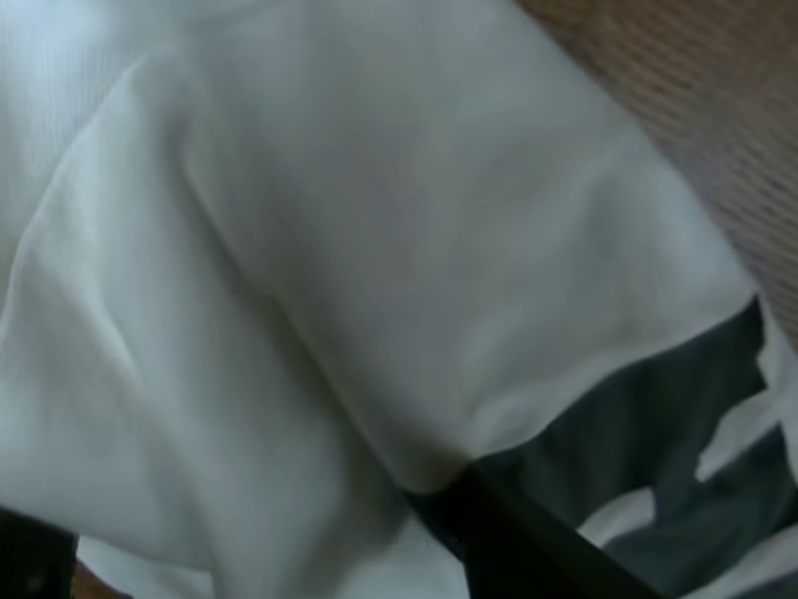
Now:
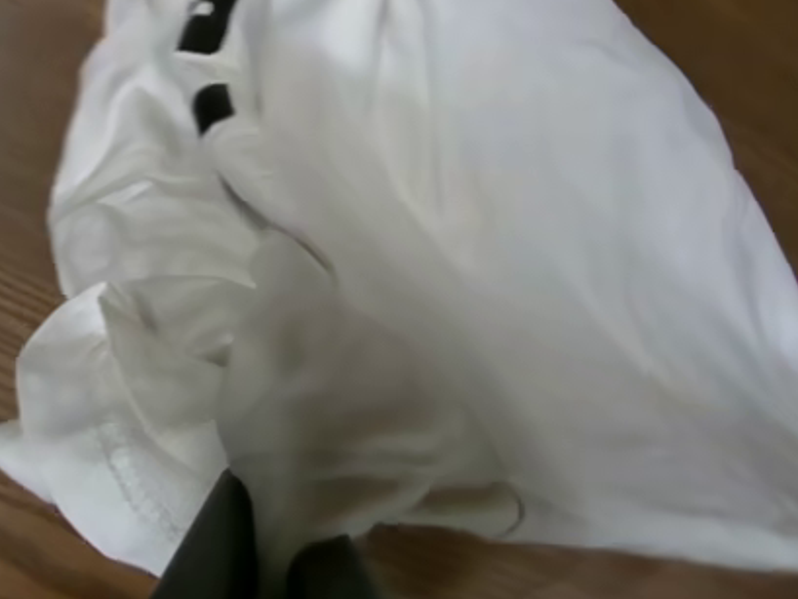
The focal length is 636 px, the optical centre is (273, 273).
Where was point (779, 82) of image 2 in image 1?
out of view
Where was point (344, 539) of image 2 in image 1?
on the gripper
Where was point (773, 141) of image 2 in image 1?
out of view
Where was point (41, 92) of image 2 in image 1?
out of view
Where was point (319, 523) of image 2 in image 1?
on the gripper
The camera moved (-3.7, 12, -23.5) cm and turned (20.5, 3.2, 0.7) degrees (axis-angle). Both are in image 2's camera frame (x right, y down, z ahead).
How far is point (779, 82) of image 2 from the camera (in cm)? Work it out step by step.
In image 1: out of view, so can't triangulate
Depth by eye ≈ 41.8 cm
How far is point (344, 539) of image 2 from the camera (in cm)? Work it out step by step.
In image 1: it moves with the camera, so can't triangulate
Depth by eye ≈ 7.0 cm
